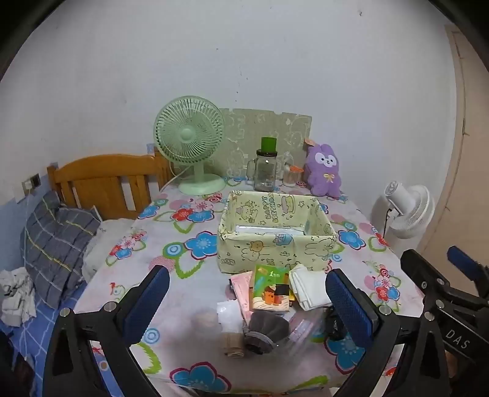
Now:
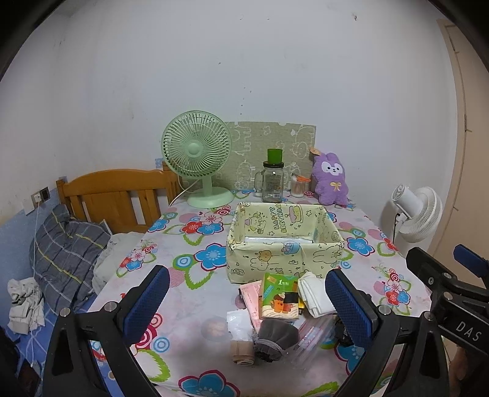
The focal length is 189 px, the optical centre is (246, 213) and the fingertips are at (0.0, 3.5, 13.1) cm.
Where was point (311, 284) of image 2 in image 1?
[302, 277]
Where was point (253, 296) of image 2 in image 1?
[244, 287]
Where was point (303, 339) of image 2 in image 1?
[293, 332]
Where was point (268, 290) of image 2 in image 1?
[259, 282]
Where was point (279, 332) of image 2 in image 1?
[270, 324]
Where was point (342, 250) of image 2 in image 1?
[334, 244]
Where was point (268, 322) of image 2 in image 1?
[259, 314]
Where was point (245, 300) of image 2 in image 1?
[236, 290]
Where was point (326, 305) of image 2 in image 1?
[317, 299]
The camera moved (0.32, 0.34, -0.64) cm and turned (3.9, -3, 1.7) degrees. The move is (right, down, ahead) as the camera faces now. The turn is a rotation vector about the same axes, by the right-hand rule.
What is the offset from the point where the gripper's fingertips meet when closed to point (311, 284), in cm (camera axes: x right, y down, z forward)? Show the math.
Same point in image 1: (302, 277)
Lens distortion: small
Corrected for the turn = (302, 277) rotated by (-3.9, 3, -1.7) degrees = (317, 291)
Shift in y = 291 − 284 = 7 px, too small to triangulate
Depth ≈ 25.3 cm
Right of the camera ≈ 9.6 cm
Down from the camera ≈ 10.5 cm
Offset = (right, down, depth) − fingertips = (9.6, 10.5, 25.3) − (0.0, 3.5, 13.1) = (9.6, 7.0, 12.2) cm
Would closing now pinch that exact spot? no
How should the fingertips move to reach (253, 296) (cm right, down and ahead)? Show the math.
Same point in image 1: (244, 287)
Lens distortion: small
Corrected for the turn = (244, 287) rotated by (-3.9, 3, -1.7) degrees = (256, 302)
Shift in y = 302 − 296 = 6 px, too small to triangulate
Depth ≈ 26.4 cm
Right of the camera ≈ 1.0 cm
Down from the camera ≈ 12.5 cm
Offset = (right, down, depth) − fingertips = (1.0, 12.5, 26.4) − (0.0, 3.5, 13.1) = (1.0, 9.0, 13.3) cm
Would closing now pinch that exact spot? no
